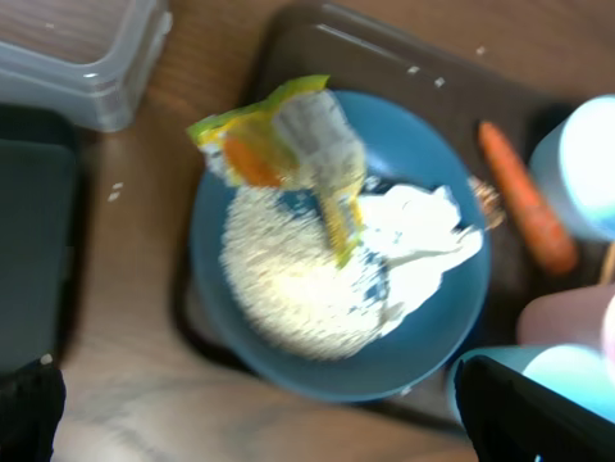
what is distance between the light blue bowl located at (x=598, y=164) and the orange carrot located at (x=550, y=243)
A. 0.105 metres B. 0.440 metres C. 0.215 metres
A

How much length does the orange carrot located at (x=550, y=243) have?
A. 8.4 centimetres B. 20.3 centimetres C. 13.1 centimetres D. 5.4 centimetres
C

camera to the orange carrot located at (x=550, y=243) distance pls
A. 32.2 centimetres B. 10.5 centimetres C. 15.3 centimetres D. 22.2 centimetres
A

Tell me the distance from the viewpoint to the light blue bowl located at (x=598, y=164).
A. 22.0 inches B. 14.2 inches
B

